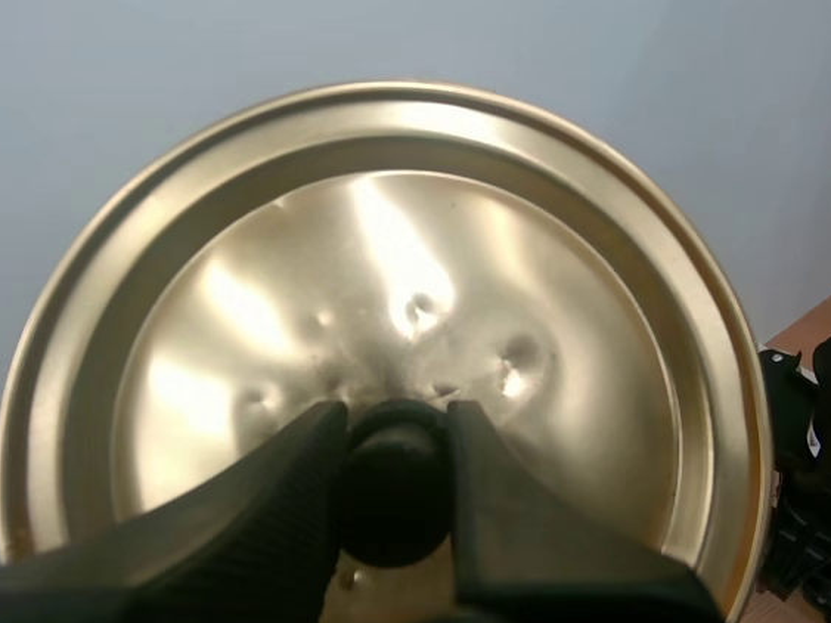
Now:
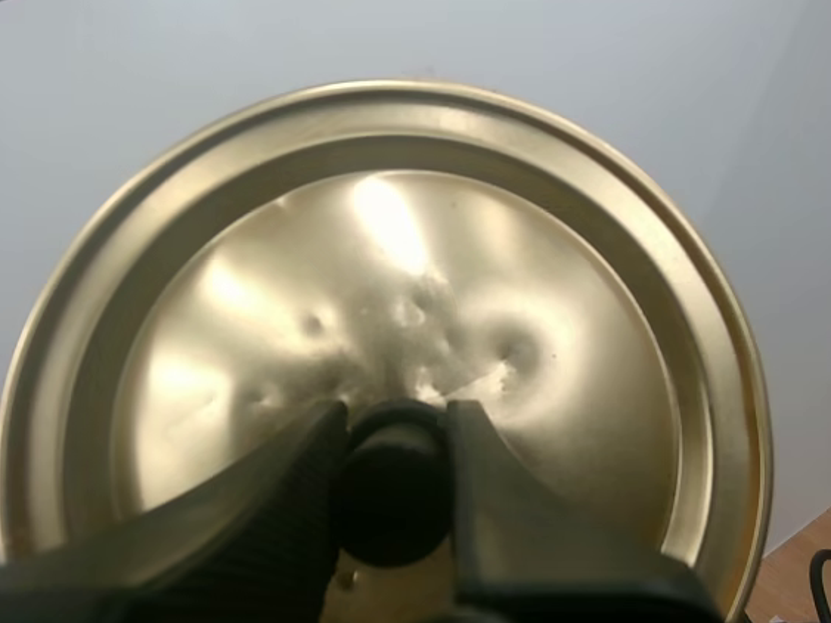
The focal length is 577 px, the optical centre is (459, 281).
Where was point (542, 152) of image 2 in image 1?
moved
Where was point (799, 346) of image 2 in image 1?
[754, 174]
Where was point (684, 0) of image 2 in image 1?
out of view
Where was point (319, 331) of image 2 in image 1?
moved
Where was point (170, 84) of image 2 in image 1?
out of view
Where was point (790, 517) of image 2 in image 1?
hidden
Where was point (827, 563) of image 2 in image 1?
hidden
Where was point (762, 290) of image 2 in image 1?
[726, 101]
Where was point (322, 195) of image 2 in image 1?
moved
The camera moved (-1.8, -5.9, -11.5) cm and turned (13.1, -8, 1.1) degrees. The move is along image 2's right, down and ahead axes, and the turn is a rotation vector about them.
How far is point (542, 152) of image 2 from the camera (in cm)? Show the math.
Match in image 1: it moved, so can't triangulate
Depth ≈ 13.3 cm
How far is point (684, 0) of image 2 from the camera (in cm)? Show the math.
Match in image 1: out of view, so can't triangulate
Depth ≈ 51.3 cm
